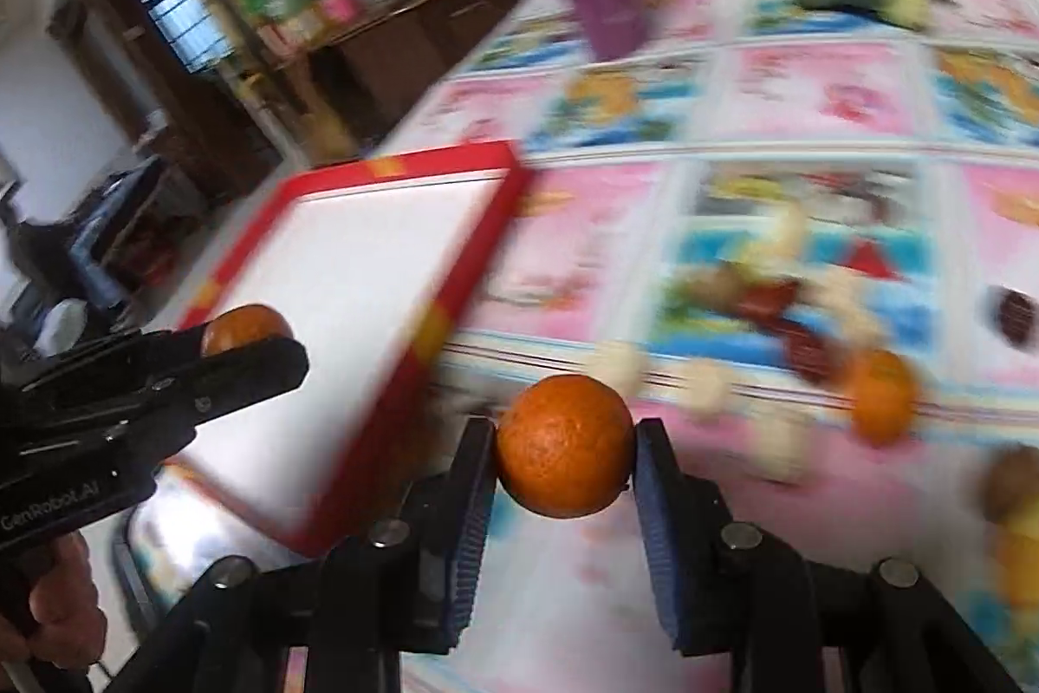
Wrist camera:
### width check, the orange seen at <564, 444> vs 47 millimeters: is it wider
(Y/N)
N

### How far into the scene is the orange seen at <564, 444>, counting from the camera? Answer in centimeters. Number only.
10.6

